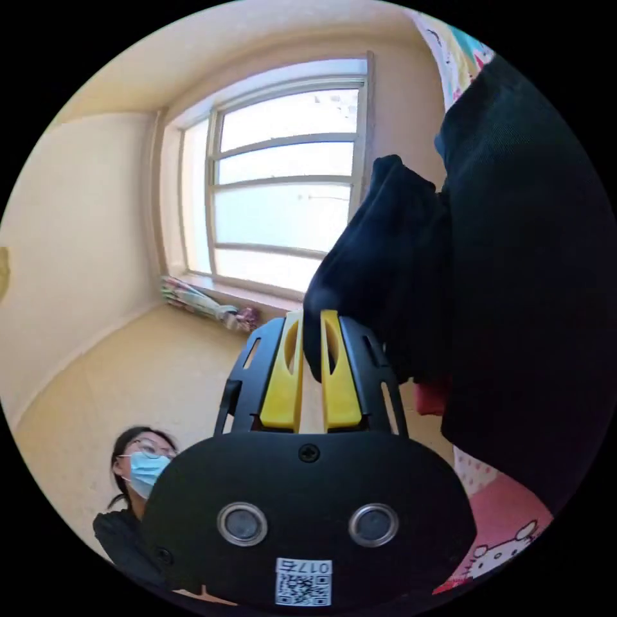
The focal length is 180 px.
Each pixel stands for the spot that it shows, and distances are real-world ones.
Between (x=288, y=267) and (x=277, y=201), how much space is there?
0.46 m

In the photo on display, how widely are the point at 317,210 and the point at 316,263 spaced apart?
0.34 meters

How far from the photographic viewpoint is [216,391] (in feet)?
3.07

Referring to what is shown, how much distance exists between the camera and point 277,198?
1055 millimetres

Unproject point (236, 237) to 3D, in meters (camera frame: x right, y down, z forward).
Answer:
(-0.591, -0.632, 1.317)

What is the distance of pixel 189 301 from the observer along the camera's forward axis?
1.38m

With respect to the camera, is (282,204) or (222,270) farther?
(222,270)

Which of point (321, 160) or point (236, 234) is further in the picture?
point (236, 234)

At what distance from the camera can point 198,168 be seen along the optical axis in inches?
43.84

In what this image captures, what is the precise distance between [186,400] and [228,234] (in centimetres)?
126.4

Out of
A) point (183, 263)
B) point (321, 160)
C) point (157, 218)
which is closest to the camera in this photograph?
point (321, 160)

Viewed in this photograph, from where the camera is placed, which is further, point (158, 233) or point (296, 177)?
point (158, 233)

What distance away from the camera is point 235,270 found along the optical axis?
1.46 metres

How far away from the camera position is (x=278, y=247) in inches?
47.41

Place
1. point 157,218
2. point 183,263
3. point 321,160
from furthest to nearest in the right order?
1. point 183,263
2. point 157,218
3. point 321,160

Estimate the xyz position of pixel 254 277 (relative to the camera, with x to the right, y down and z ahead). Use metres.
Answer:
(-0.441, -0.312, 1.408)

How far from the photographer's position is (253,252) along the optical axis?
131.7 cm

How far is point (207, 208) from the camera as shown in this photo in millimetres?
1242

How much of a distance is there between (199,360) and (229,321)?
358 millimetres

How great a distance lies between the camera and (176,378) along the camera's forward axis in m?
0.96

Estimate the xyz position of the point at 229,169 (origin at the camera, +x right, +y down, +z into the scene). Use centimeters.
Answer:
(-61.6, -112.7, 105.3)

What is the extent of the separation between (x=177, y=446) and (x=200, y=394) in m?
0.34

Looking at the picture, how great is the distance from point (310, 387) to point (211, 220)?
150.6cm
